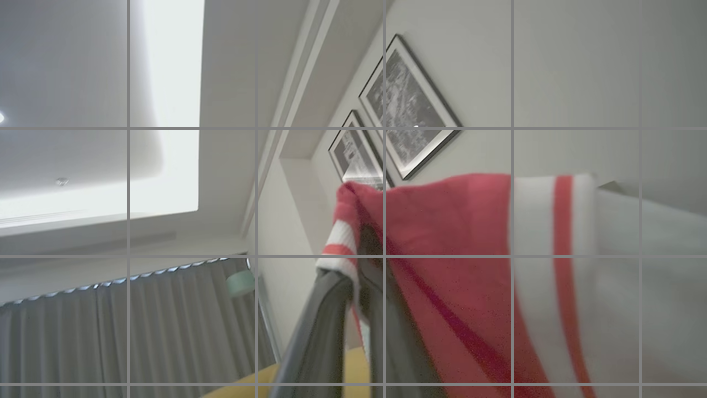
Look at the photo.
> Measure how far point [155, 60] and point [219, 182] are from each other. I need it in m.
Around 1.15 m, point to point.
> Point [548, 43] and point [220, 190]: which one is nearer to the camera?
That's point [548, 43].
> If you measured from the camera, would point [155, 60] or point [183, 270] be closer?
Point [155, 60] is the nearer one.
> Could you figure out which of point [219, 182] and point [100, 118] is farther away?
Point [219, 182].
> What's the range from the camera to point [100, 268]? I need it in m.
Approximately 2.72 m.
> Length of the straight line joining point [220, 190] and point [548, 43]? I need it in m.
It comes to 2.63 m.
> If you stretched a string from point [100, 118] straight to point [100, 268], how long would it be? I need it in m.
That's roughly 1.87 m.
